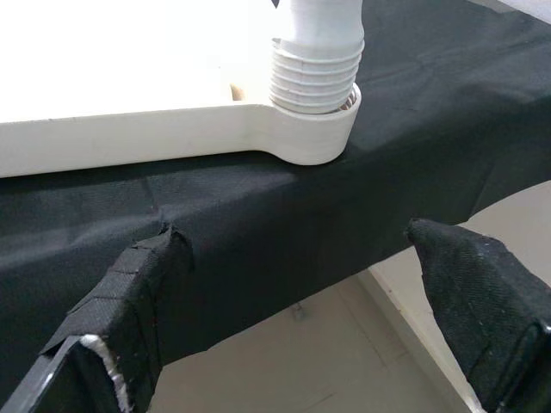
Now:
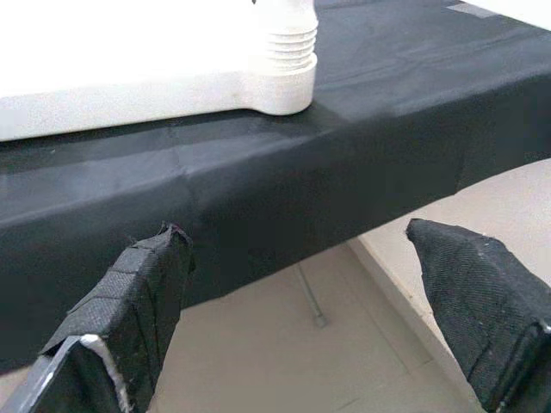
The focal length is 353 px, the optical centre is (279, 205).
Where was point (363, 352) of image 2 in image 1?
[341, 346]
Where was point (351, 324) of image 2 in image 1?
[330, 318]
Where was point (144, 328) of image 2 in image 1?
on the gripper
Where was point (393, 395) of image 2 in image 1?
[369, 388]
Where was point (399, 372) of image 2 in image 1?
[375, 365]
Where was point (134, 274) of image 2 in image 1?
on the gripper
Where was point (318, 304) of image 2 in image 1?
hidden
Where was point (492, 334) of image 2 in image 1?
on the gripper
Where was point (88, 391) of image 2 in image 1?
on the gripper
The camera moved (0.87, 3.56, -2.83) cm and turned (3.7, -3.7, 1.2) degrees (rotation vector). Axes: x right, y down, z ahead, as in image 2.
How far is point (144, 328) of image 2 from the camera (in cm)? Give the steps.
Match in image 1: it moves with the camera, so can't triangulate
Depth ≈ 7.2 cm
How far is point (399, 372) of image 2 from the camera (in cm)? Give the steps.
Match in image 1: (375, 365)
Lens distortion: small
With the camera's turn undone = (375, 365) rotated by (-3.7, 3.7, -1.2) degrees = (407, 395)
Shift in y = 395 − 372 = 23 px
Pixels from centre = 395 − 205 = 190 px
Depth = (focal length × move down − pixels from centre × move ahead) ÷ shift = (353 × 3.56 − 190 × (-2.83)) ÷ 23 = (1256.68 − (-537.7)) ÷ 23 = 1794.38 ÷ 23 = 78.0 cm
